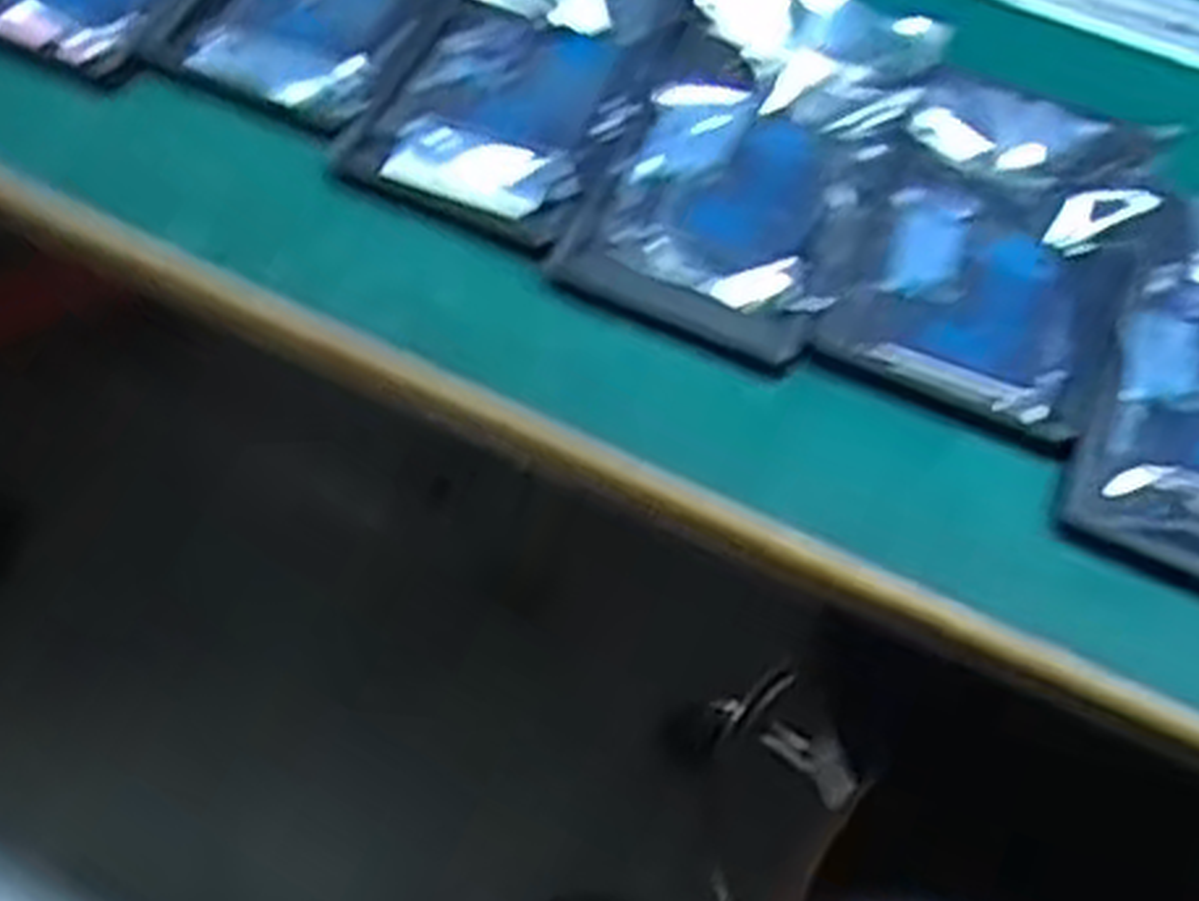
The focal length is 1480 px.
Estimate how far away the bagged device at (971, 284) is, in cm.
54.9
